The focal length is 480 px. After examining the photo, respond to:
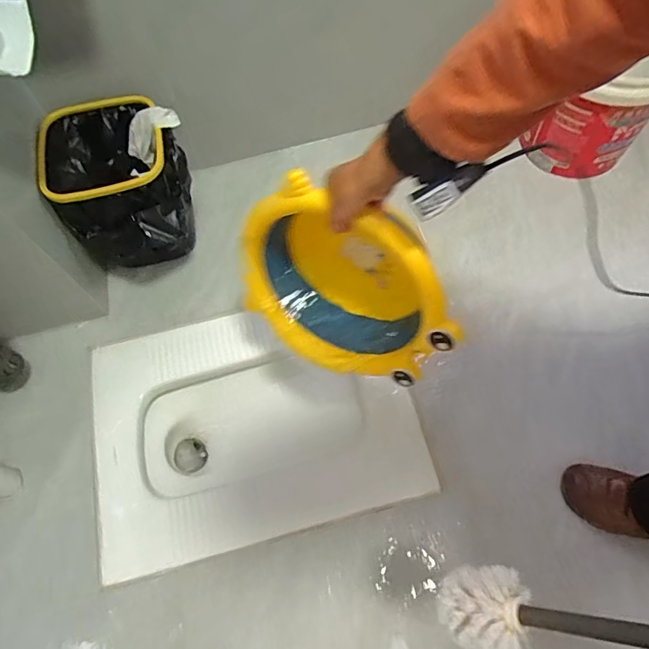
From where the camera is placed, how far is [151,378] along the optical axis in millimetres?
978

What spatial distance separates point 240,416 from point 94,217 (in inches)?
19.38

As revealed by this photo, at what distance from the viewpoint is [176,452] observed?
1.090m

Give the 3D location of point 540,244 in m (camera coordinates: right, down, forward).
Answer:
(0.454, -0.169, 1.008)

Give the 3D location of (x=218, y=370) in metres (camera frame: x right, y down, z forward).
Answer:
(-0.220, 0.095, 0.989)

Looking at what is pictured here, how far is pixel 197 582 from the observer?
2.653 ft

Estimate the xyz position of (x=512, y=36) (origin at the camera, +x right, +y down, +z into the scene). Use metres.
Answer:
(0.120, -0.183, 0.304)

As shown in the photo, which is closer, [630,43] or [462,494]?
[630,43]

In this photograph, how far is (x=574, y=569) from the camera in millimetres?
749

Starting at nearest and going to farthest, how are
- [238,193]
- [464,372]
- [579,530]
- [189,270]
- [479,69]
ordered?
1. [479,69]
2. [579,530]
3. [464,372]
4. [189,270]
5. [238,193]

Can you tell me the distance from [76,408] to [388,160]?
838 mm

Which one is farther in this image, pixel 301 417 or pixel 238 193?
pixel 238 193

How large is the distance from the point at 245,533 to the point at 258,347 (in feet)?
1.171

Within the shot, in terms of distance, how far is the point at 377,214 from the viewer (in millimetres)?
516

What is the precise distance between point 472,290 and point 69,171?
0.831 metres

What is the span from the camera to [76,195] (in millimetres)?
837

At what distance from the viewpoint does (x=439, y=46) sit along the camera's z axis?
1215mm

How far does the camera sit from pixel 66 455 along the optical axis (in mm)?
936

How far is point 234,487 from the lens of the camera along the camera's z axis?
35.10 inches

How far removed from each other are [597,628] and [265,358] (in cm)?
74.3

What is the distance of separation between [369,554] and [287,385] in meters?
0.375

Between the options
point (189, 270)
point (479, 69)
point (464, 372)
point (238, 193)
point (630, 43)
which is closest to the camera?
point (630, 43)

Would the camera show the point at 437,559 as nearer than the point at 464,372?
Yes
